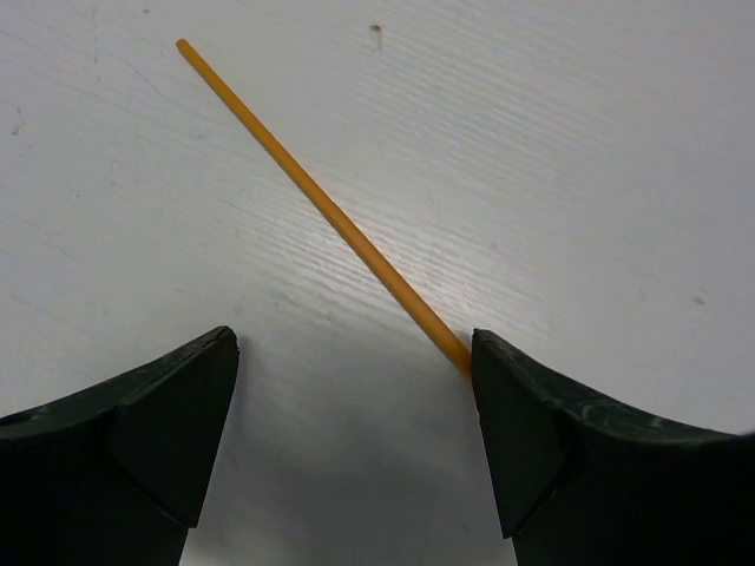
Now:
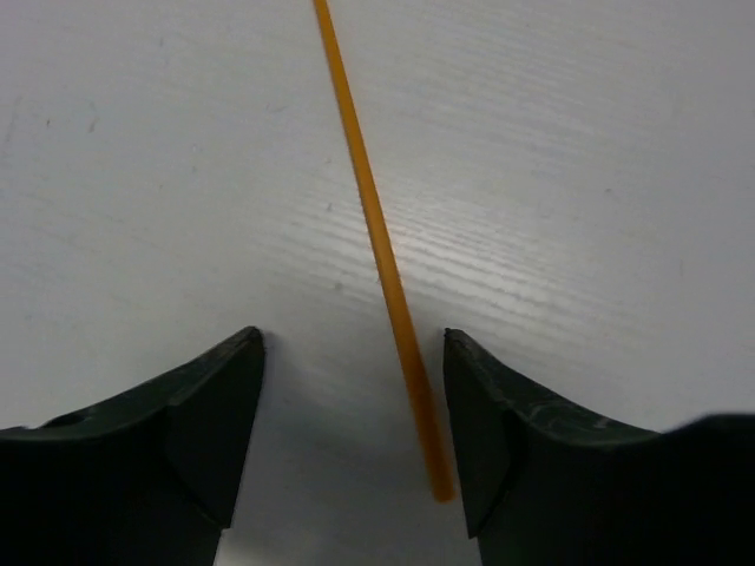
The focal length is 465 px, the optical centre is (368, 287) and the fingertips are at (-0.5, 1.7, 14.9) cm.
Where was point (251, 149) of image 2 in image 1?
[172, 169]
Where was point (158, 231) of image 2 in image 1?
[72, 239]
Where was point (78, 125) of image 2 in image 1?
[3, 128]
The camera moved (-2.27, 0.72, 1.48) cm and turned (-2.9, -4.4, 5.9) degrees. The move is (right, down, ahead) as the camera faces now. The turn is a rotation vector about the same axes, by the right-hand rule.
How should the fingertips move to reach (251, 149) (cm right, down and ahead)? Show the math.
Match in image 1: (172, 169)
Lens distortion: small
With the camera's turn undone = (172, 169) rotated by (2.9, 4.4, -5.9) degrees = (199, 166)
Shift in x = 199 - 251 = -52 px
Pixels from centre = 199 - 368 = -169 px
Depth = (focal length * move right - pixels from centre * move ahead) / shift = (465 * (-2.27) - (-169) * 1.48) / (-52) = (-1055.55 - (-250.12)) / (-52) = -805.43 / (-52) = 15.5 cm
Right of the camera = (x - centre x) * depth / focal length = (251 - 368) * 15.5 / 465 = -3.9 cm
Down from the camera = (y - centre y) * depth / focal length = (149 - 287) * 15.5 / 465 = -4.6 cm
From the fingertips = (right, down, depth) - fingertips = (-3.9, -4.6, 15.5) - (-0.5, 1.7, 14.9) = (-3.4, -6.3, 0.6) cm
Would the fingertips close on that exact spot? no
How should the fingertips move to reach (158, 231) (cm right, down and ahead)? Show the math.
Match in image 1: (72, 239)
Lens distortion: small
With the camera's turn undone = (72, 239) rotated by (2.9, 4.4, -5.9) degrees = (114, 246)
Shift in x = 114 - 158 = -44 px
Pixels from centre = 114 - 368 = -254 px
Depth = (focal length * move right - pixels from centre * move ahead) / shift = (465 * (-2.27) - (-254) * 1.48) / (-44) = (-1055.55 - (-375.92)) / (-44) = -679.63 / (-44) = 15.4 cm
Right of the camera = (x - centre x) * depth / focal length = (158 - 368) * 15.4 / 465 = -7.0 cm
Down from the camera = (y - centre y) * depth / focal length = (231 - 287) * 15.4 / 465 = -1.9 cm
From the fingertips = (right, down, depth) - fingertips = (-7.0, -1.9, 15.4) - (-0.5, 1.7, 14.9) = (-6.5, -3.6, 0.5) cm
Would the fingertips close on that exact spot? no
